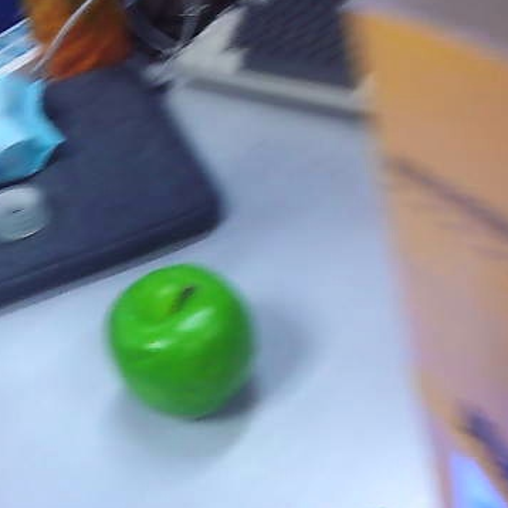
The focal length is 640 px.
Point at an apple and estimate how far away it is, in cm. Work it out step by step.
Location: (182, 339)
Edge pixels: (128, 286), (236, 394)
Size in the image = √((236 - 128)² + (394 - 286)²) = 153 px
True size ≈ 8.2 cm
Distance = focal length × true size / size in the image = 640 × 8.2 / 153 = 34.3 cm
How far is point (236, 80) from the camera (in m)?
0.599
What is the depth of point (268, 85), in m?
0.579
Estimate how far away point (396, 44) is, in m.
0.081
